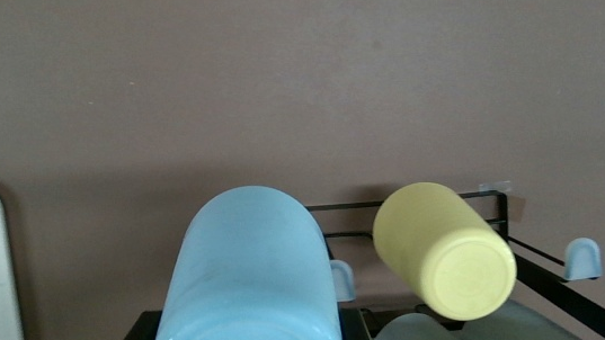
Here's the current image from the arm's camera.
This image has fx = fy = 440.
Edge to edge, the yellow cup spans six centimetres.
Measured end to end, the yellow cup is approximately ten centimetres.
